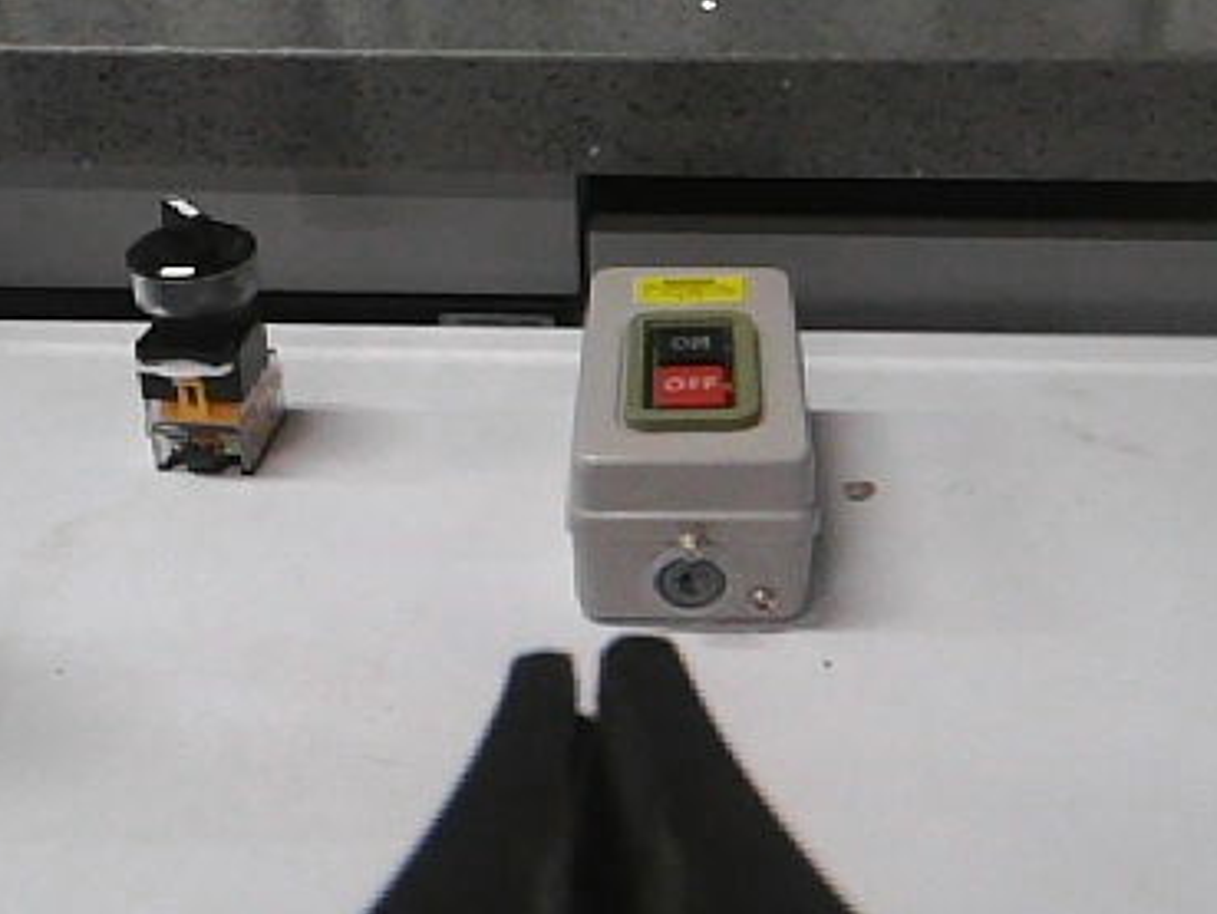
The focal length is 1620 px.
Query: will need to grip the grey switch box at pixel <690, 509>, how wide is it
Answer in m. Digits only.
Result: 0.05
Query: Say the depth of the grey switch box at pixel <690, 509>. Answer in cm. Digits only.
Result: 37
